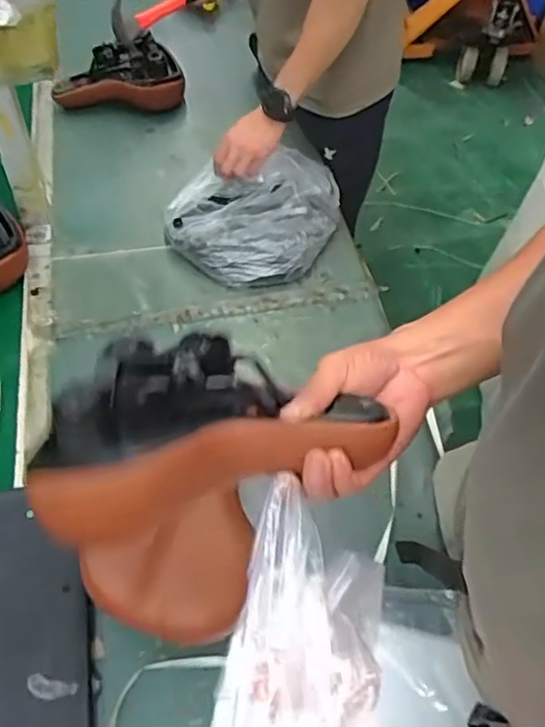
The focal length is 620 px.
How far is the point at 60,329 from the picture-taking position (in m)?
0.912

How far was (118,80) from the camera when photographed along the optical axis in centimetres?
117.0

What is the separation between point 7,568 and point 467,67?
2450 mm

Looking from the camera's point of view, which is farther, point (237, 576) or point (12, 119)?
point (12, 119)

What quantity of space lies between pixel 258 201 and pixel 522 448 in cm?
72.7

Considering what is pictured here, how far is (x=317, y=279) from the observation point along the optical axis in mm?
977

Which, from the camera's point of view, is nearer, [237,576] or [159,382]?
[159,382]

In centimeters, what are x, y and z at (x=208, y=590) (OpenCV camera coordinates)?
(-6.2, 21.7, 63.2)

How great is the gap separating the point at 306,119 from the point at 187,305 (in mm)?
404

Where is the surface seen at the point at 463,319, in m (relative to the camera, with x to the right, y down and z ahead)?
(0.150, -0.036, 0.484)

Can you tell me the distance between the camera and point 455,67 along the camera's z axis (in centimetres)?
240.2

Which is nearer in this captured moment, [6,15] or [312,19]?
[6,15]

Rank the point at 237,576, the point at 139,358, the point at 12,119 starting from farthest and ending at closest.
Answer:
the point at 12,119 → the point at 237,576 → the point at 139,358

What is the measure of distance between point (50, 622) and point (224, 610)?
20.7 centimetres

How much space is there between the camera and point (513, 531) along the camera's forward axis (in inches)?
13.29

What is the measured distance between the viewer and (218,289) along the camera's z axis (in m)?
0.957

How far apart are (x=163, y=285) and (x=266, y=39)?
0.492 meters

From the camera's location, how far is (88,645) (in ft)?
2.293

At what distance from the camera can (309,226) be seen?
97.5 cm

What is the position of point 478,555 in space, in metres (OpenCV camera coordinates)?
(0.124, 0.113, 0.385)

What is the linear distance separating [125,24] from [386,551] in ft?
3.416

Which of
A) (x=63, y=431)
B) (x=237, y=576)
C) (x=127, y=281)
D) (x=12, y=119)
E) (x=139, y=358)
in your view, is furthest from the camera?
(x=127, y=281)

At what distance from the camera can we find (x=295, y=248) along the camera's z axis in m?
0.956
